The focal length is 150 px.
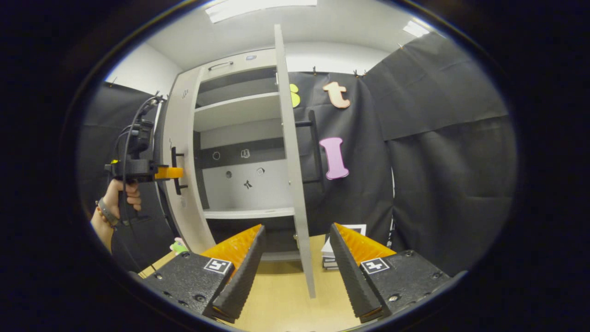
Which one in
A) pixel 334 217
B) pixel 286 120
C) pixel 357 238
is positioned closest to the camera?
pixel 357 238

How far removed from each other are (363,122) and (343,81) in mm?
469

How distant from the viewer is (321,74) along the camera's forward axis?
101.7cm

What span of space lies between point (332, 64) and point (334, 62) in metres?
0.047

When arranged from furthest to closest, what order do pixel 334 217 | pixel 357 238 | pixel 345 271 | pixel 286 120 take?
pixel 334 217, pixel 286 120, pixel 357 238, pixel 345 271

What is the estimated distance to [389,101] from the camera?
79.6 cm

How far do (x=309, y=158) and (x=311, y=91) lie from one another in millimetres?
607

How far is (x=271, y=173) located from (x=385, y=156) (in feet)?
2.673

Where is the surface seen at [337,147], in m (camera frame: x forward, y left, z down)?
(0.932, -0.268, -0.166)

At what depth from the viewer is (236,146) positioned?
74.3cm

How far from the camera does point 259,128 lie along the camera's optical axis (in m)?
0.739

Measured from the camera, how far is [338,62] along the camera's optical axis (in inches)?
41.03

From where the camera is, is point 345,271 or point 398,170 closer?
point 345,271

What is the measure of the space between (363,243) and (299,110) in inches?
41.06

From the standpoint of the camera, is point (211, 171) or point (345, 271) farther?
point (211, 171)

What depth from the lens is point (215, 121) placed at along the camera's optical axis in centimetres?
60.1

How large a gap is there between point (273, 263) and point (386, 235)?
99.4cm

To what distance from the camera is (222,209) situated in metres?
0.724

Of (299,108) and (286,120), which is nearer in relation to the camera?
(286,120)

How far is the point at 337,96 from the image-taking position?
0.997 meters

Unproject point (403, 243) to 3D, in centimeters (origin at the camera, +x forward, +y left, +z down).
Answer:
(83.1, -88.0, 68.3)

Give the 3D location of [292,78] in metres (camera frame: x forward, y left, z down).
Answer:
(0.999, 0.027, -0.849)

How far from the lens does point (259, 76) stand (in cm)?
50.7
